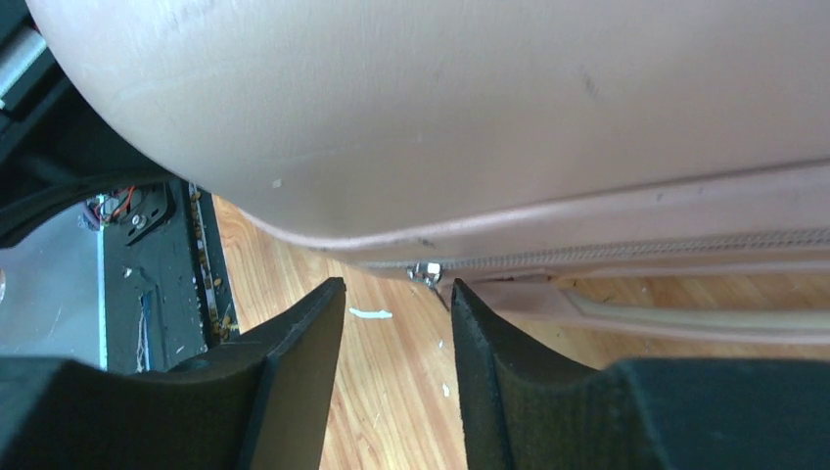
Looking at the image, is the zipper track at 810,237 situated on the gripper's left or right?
right
